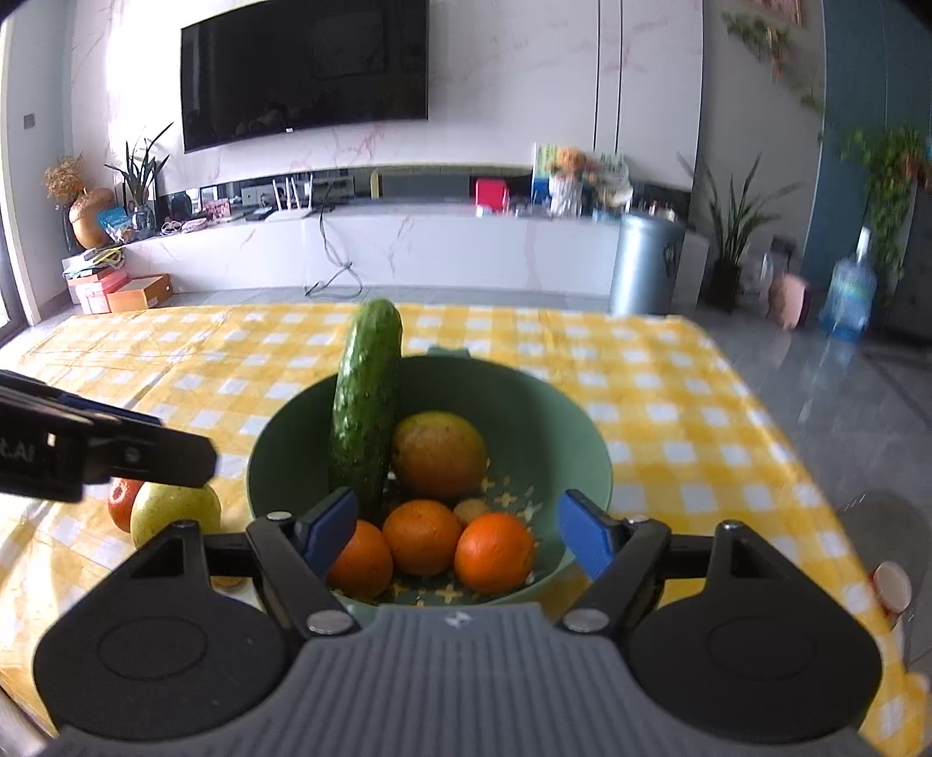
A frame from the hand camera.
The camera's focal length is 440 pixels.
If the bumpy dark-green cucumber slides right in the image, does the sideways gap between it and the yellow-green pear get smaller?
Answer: No.
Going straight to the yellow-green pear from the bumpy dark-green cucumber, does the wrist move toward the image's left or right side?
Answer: Left.
